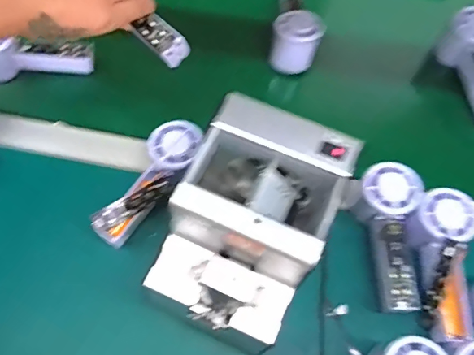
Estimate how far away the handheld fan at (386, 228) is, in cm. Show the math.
Edge pixels: (390, 162), (385, 312)
True size ≈ 15.6 cm
Size in pixels = √((390 - 385)² + (312 - 162)²) = 150 px
Focal length ≈ 450 px
Distance from the camera = focal length · true size / size in pixels = 450 · 15.6 / 150 = 46.8 cm
